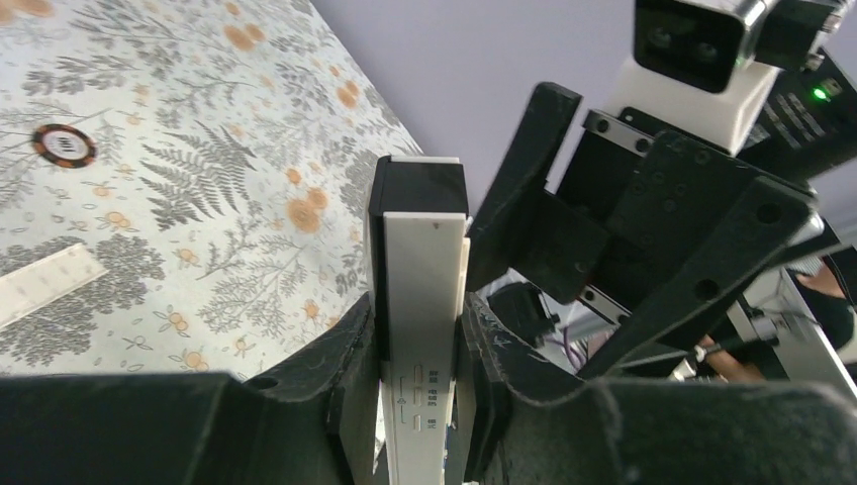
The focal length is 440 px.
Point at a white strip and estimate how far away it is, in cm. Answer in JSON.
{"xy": [45, 280], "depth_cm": 29.6}
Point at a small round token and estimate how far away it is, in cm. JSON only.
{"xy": [64, 146], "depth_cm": 34.3}
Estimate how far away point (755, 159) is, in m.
0.21
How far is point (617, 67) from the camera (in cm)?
69.0
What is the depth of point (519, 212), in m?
0.21
